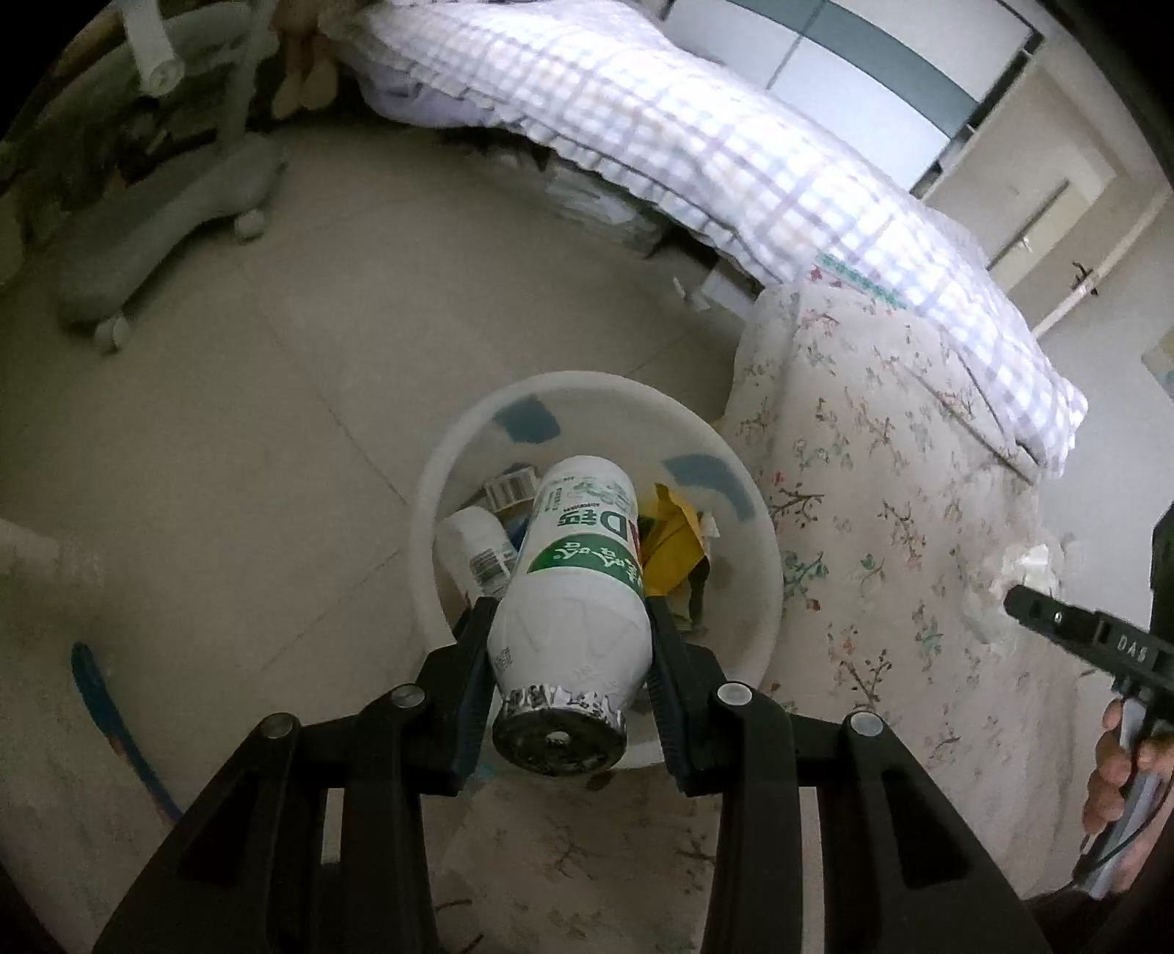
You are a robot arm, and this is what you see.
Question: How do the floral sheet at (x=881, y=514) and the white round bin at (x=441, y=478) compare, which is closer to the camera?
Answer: The white round bin is closest.

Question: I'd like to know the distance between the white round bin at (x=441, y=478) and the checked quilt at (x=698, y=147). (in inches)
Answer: Straight line: 18.8 inches.

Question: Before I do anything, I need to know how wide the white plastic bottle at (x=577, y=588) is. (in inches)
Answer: The white plastic bottle at (x=577, y=588): about 1.3 inches.

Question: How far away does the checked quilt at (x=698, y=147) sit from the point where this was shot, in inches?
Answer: Somewhere near 14.9 inches.

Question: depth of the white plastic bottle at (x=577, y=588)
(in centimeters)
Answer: Roughly 9.6 centimeters from the viewpoint.

